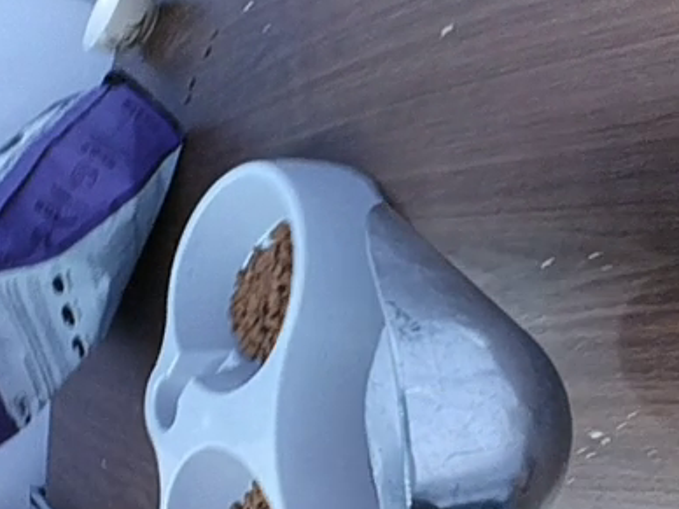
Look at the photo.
Between the point at column 585, row 315 and the point at column 543, row 487, the lens is nearest to the point at column 543, row 487.
From where the picture was taken, the point at column 342, row 84 is about 370 mm away.
The photo places the point at column 494, row 480 at a depth of 90 mm.
The z-distance from the camera to the point at column 487, row 501 is 90 mm.
From the lens, the point at column 441, row 48 is about 313 mm away.
Measured from the camera, the point at column 20, row 81 is 740 mm away.
